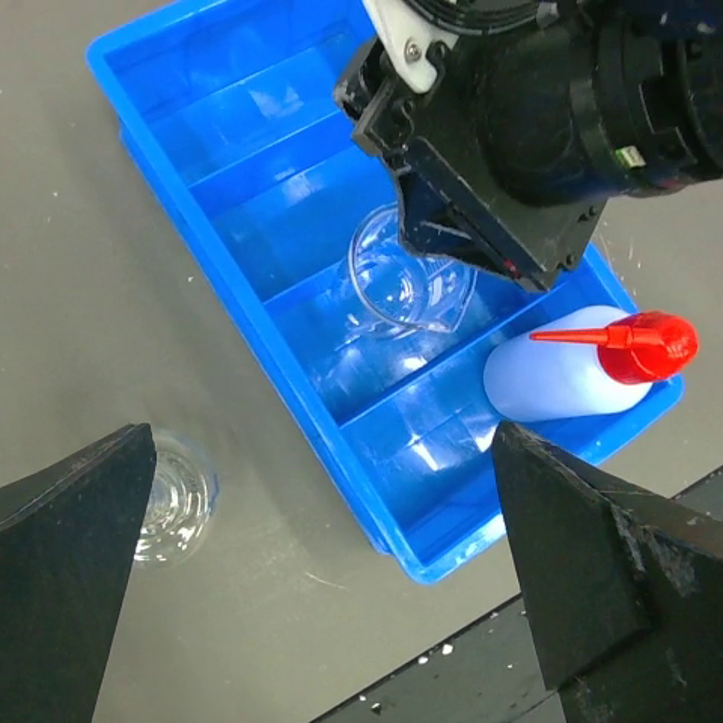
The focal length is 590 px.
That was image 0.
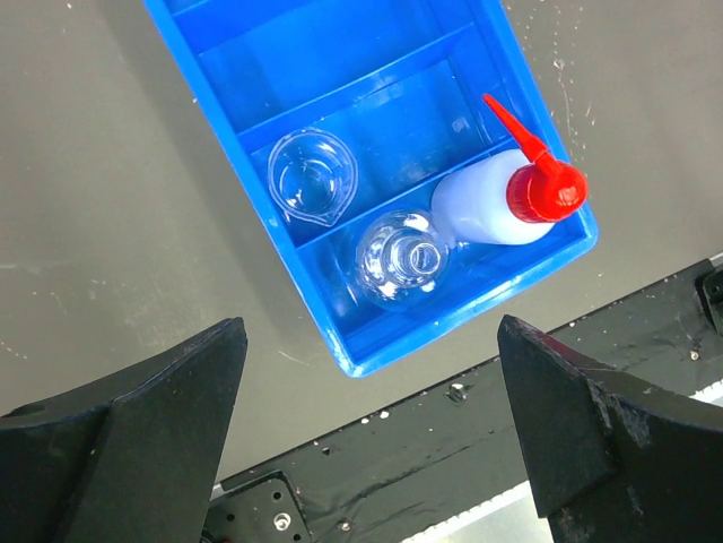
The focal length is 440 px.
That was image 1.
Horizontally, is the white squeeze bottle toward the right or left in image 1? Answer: Right.
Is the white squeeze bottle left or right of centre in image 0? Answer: Right.
